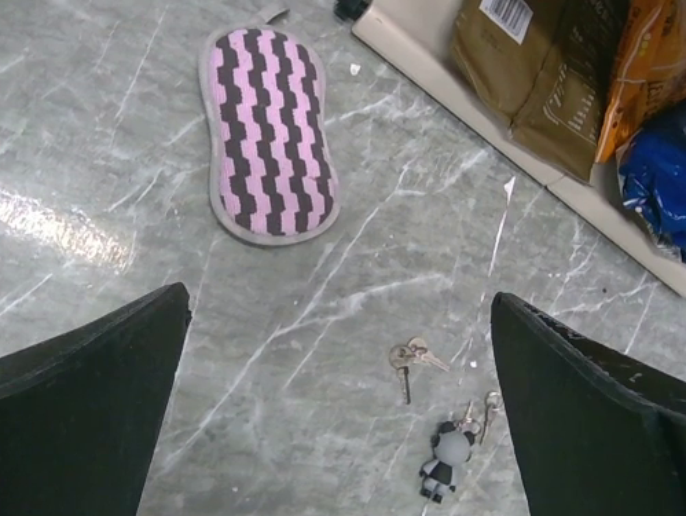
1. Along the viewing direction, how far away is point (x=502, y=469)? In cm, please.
44.8 cm
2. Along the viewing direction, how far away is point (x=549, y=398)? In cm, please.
10.3 cm
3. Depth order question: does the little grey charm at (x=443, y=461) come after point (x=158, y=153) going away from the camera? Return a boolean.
True
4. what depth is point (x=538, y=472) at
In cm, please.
11.0 cm
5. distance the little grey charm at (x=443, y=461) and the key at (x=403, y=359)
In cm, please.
8.2 cm
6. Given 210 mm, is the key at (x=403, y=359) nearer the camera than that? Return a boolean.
False
